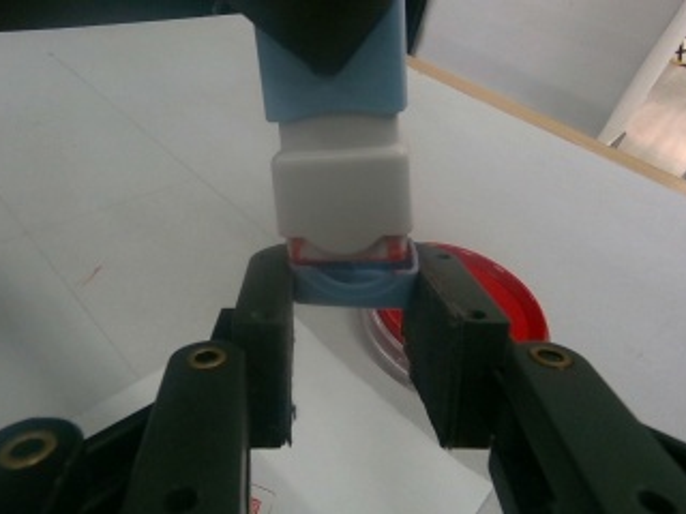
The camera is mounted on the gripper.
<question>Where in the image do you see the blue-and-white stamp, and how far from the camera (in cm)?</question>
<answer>x=341, y=161, 8.2 centimetres</answer>
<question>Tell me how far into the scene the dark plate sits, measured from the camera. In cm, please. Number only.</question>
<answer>No dark plate in this image</answer>
